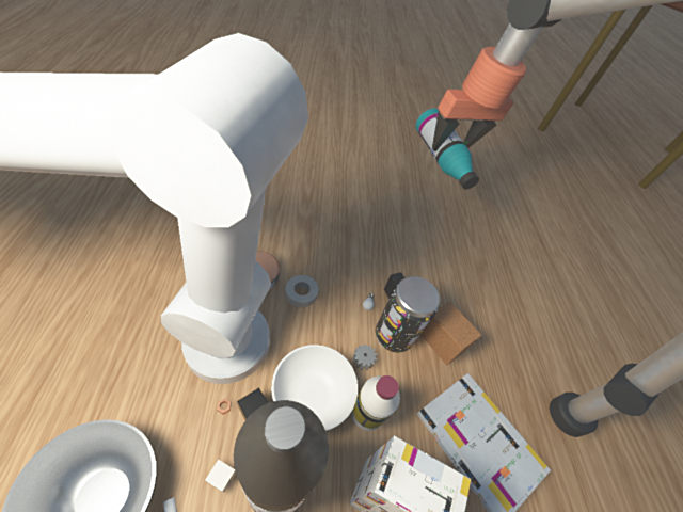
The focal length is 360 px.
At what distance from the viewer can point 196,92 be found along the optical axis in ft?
0.735

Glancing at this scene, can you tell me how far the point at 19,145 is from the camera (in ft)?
0.930

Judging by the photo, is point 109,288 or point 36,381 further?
point 109,288

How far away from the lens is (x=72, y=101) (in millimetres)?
265

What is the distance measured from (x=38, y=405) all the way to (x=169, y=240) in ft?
1.138

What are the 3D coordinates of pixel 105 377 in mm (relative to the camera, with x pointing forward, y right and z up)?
(561, -373, -191)

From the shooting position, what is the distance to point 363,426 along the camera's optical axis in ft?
1.838

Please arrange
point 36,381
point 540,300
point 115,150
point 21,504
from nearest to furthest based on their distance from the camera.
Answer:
point 115,150
point 21,504
point 36,381
point 540,300

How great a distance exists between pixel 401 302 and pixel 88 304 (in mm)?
550

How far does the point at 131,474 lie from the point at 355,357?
1.187 feet

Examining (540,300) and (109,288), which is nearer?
(109,288)

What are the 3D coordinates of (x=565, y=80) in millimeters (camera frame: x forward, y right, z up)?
(1686, 1062, 834)

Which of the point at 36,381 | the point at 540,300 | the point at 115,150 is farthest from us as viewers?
the point at 540,300

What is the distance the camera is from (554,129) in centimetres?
134.8

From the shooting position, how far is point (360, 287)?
0.747 m

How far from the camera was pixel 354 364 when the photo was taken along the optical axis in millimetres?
640

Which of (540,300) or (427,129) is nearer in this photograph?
(427,129)

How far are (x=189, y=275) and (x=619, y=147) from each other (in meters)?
1.597

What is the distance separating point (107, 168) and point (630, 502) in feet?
2.786

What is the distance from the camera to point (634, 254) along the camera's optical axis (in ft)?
3.146

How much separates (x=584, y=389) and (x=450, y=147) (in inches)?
20.76

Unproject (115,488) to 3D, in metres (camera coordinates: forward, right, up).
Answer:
(0.474, -0.301, -0.310)

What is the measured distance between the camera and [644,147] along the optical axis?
1.372m
